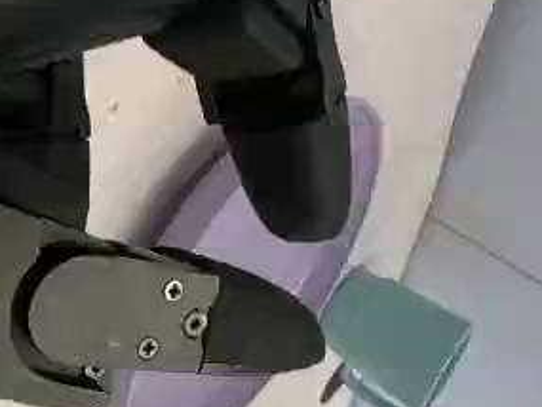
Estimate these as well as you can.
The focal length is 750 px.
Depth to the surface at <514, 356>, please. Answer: 69 centimetres.
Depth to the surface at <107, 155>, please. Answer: 26 centimetres.
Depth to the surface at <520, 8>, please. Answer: 55 centimetres.
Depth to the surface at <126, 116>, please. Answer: 26 centimetres.
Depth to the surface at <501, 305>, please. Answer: 67 centimetres.
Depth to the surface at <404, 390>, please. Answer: 54 centimetres.
